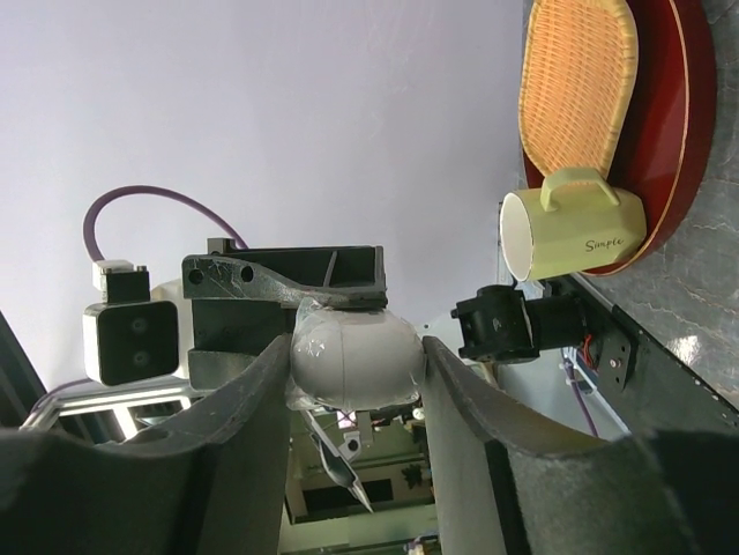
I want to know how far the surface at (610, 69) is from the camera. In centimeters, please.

Approximately 39.8 centimeters

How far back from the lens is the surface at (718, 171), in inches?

Approximately 12.6 inches

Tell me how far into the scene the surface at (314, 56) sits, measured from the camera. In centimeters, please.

Approximately 67.0 centimeters

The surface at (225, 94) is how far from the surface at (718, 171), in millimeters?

Approximately 625 millimeters

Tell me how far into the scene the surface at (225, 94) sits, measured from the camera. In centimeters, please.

Approximately 68.1 centimeters

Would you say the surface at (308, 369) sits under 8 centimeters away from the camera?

Nope

